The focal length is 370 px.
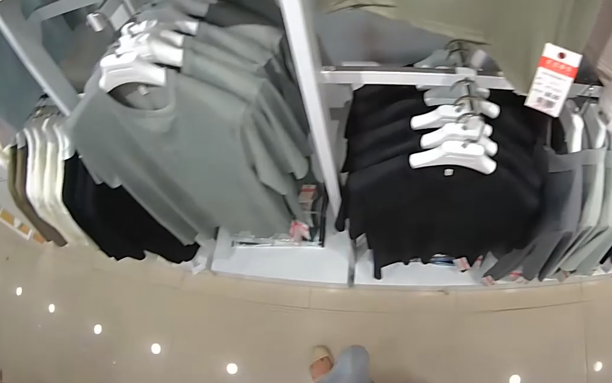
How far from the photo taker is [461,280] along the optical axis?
4.078 feet

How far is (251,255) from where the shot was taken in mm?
1525

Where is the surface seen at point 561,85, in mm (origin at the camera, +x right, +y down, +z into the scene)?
(295, -120, 337)

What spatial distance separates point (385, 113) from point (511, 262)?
23.86 inches

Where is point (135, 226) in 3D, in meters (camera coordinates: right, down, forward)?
(-0.512, 0.114, 1.004)

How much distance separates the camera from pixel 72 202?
3.132ft

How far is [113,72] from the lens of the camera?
55.0cm

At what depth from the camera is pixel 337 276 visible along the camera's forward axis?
4.644ft

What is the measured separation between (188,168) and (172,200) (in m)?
0.18

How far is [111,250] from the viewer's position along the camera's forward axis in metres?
1.07

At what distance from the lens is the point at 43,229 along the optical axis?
1154mm

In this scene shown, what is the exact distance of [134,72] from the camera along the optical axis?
1.787 feet

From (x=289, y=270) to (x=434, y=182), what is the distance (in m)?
0.86

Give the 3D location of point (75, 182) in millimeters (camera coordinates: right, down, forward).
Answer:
(-685, -6, 926)

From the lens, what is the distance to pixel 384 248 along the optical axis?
3.594ft
